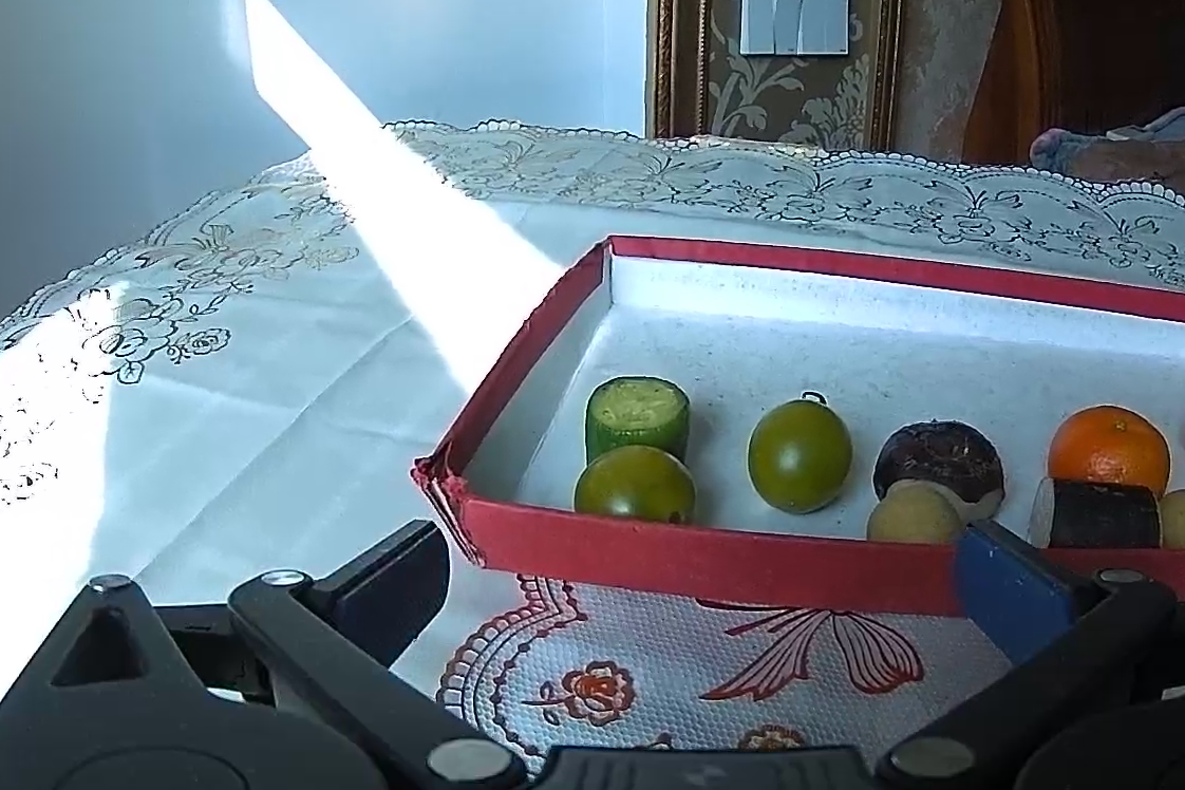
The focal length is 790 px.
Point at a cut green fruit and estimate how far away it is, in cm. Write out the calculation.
Position in the image: (626, 409)
Edge pixels: (585, 419), (689, 419)
Span in pixels = 689 − 585 = 104 px
True span ≈ 3.2 cm
Depth = focal length × true span ÷ span in pixels = 790 × 3.2 ÷ 104 = 24.3 cm
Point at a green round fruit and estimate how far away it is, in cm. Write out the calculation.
Position in the image: (803, 447)
Edge pixels: (775, 407), (824, 506)
Span in pixels = √((824 − 775)² + (506 − 407)²) = 110 px
True span ≈ 3.4 cm
Depth = focal length × true span ÷ span in pixels = 790 × 3.4 ÷ 110 = 24.4 cm
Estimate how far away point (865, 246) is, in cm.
46.0
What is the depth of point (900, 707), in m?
0.181
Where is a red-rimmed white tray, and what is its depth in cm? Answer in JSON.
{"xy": [1002, 352], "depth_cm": 34.5}
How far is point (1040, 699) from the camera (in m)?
0.067
